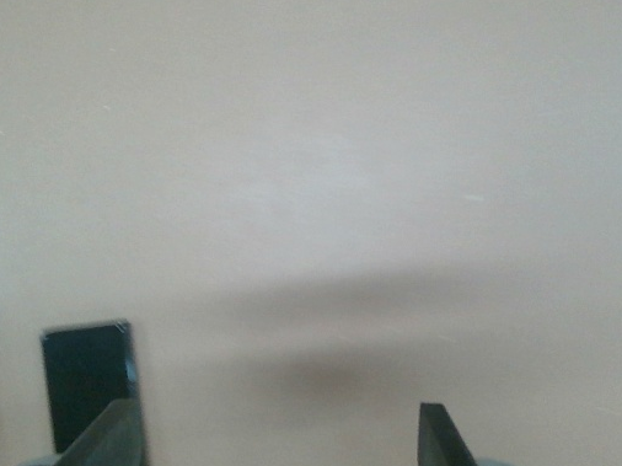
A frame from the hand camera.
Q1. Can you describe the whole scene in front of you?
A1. I'm looking at a plain, pale surface with soft reflections and a blurry shadow across its lower part. A dark, flat rectangular object that looks like a phone is at the lower left. The dark tips of my gripper show along the bottom edge.

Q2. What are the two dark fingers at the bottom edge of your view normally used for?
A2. Grasping and holding objects

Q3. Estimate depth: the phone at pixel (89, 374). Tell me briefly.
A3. Looks like 0.386 m.

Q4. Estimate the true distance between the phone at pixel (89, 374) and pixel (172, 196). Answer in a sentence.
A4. It comes to 0.161 m.

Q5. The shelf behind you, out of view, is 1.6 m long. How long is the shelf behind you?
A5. 1.6 m

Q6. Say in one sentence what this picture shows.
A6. It shows a mostly empty pale surface with a black, phone-like rectangle at the lower left and two dark gripper fingers at the bottom edge.

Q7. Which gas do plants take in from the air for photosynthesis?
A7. Carbon dioxide

